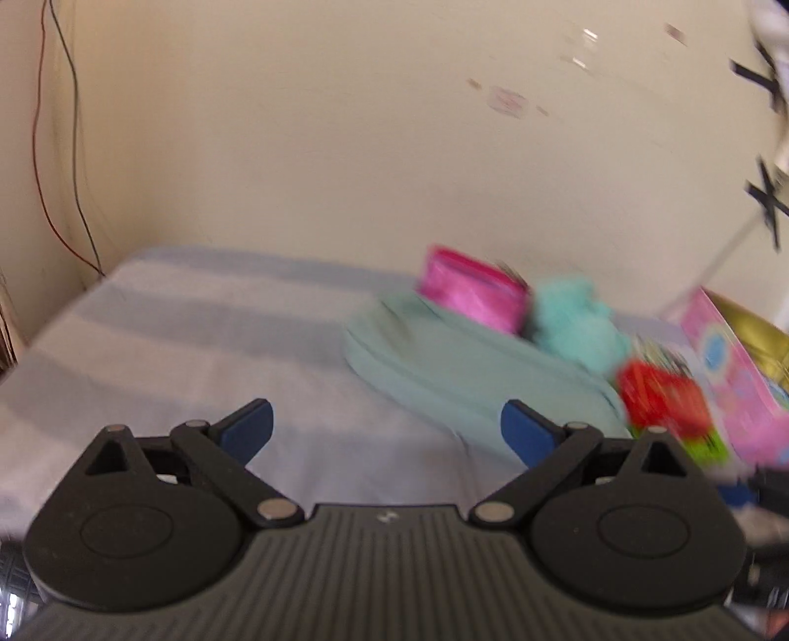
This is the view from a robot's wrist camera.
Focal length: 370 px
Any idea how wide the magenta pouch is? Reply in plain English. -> It measures about 49 mm.
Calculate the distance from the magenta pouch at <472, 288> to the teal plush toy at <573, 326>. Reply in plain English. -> approx 95 mm
